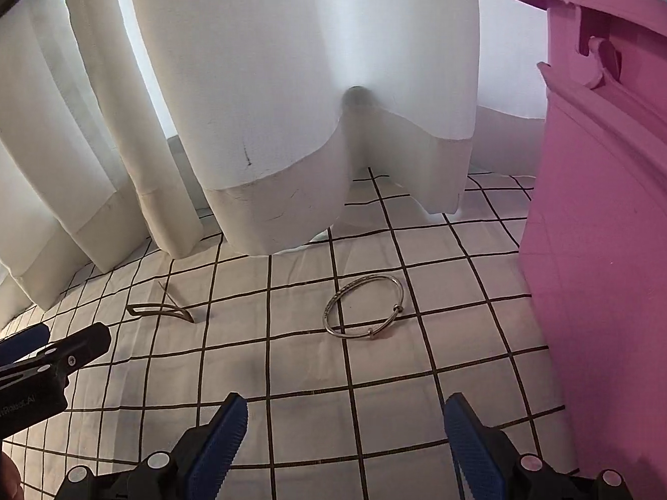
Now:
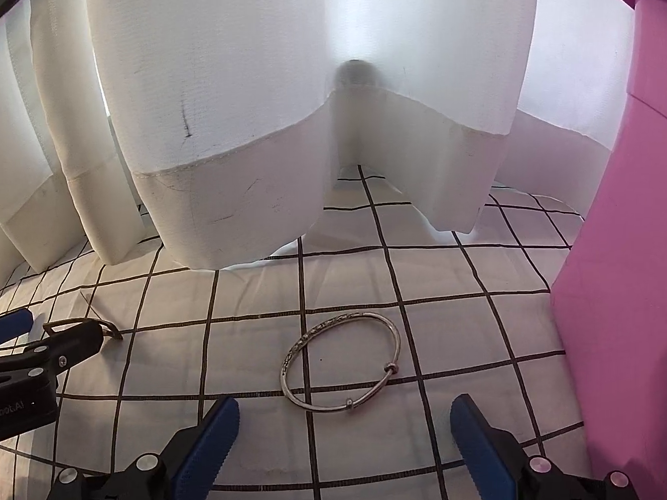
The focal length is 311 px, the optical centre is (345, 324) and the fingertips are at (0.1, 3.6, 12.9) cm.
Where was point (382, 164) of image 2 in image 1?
[385, 166]
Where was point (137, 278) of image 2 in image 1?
[205, 266]
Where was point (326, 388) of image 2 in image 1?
[355, 324]
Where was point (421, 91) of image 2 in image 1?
[406, 110]
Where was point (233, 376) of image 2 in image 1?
[290, 323]
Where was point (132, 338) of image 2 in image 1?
[209, 308]
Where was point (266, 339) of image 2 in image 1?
[312, 296]
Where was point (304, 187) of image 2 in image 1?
[329, 192]
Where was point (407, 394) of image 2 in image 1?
[410, 325]
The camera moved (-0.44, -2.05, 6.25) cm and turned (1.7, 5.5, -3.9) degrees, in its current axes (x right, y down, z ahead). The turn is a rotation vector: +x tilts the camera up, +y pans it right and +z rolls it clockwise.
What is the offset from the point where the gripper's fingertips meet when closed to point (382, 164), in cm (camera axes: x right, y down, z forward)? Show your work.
Same point in image 1: (385, 166)
Lens distortion: too large to triangulate
Depth by eye ≈ 20.1 cm
Right of the camera ≈ 2.6 cm
Down from the camera ≈ -11.5 cm
Offset = (right, down, depth) − fingertips = (2.6, -11.5, 20.1) − (0.1, 3.6, 12.9) = (2.5, -15.1, 7.2) cm
Between the fingers? no
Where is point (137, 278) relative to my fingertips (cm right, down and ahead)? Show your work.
Same point in image 1: (205, 266)
Lens distortion: too large to triangulate
Depth by eye ≈ 15.7 cm
Right of the camera ≈ -12.7 cm
Down from the camera ≈ -2.8 cm
Offset = (right, down, depth) − fingertips = (-12.7, -2.8, 15.7) − (0.1, 3.6, 12.9) = (-12.8, -6.4, 2.8) cm
Between the fingers? no
